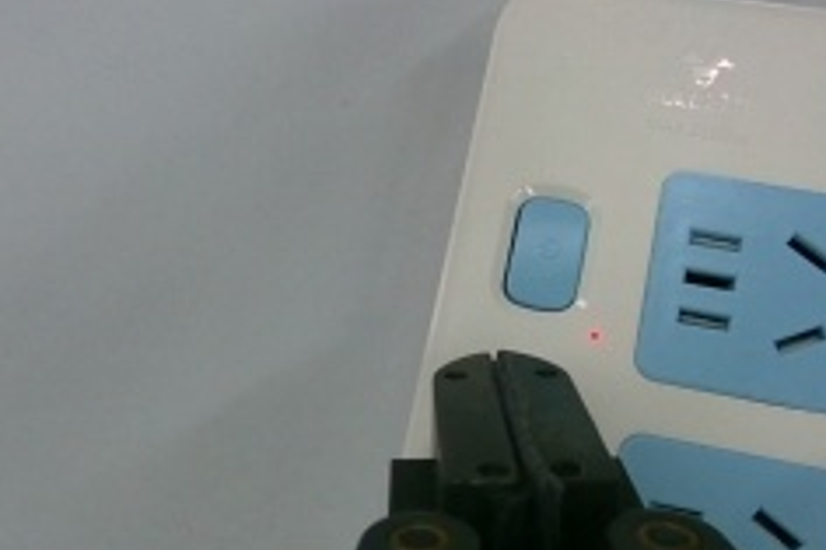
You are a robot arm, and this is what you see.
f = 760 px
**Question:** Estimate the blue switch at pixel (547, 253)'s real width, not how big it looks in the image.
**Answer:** Approximately 11 millimetres.

